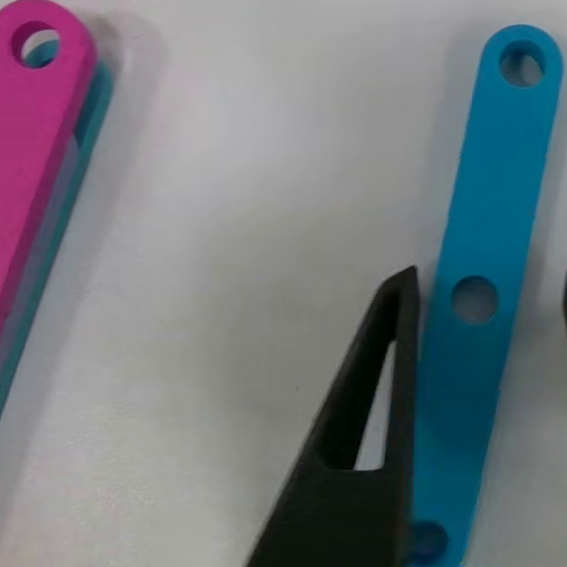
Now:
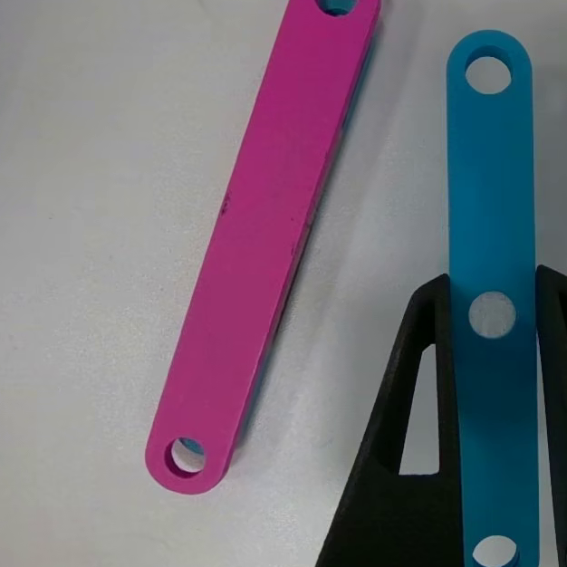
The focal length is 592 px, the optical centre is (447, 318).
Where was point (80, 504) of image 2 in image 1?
out of view
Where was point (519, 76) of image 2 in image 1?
moved
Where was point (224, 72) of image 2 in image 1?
out of view
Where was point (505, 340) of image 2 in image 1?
moved
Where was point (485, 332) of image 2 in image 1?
moved
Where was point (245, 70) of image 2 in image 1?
out of view
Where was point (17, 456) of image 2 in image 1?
out of view
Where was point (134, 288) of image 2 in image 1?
out of view
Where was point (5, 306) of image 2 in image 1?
out of view
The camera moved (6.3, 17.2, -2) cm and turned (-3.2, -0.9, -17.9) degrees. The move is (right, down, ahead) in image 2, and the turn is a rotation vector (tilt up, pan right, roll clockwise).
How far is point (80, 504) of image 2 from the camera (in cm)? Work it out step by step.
Match in image 1: out of view, so can't triangulate
Estimated depth ≈ 14.7 cm
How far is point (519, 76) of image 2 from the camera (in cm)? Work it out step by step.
Match in image 1: it moved, so can't triangulate
Estimated depth ≈ 12.6 cm
